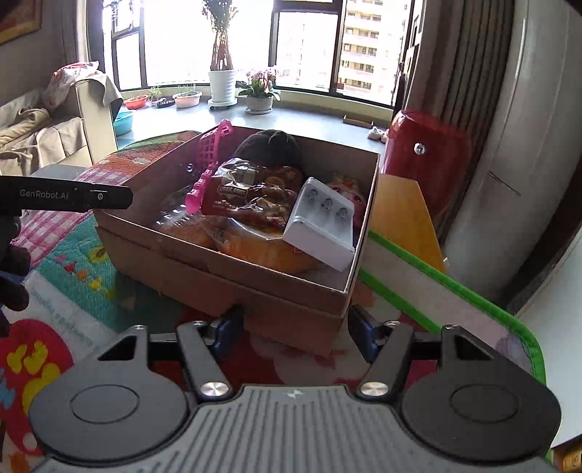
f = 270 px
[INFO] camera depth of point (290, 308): 0.130 m
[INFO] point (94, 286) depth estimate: 0.189 m
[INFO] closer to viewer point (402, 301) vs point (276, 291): point (276, 291)
